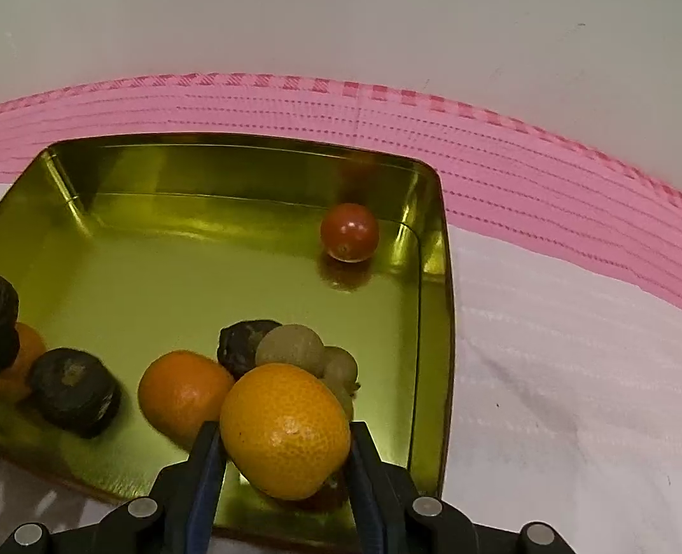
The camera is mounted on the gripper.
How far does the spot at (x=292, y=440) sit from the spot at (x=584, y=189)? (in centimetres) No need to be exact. Around 32 centimetres.
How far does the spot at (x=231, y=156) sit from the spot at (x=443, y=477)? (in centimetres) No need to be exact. Around 18 centimetres.
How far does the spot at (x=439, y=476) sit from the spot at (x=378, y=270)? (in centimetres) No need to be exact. Around 12 centimetres.
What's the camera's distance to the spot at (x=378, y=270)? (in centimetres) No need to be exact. Around 21 centimetres.
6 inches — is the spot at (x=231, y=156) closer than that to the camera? No.
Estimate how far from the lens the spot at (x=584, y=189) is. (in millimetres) Around 283 millimetres.
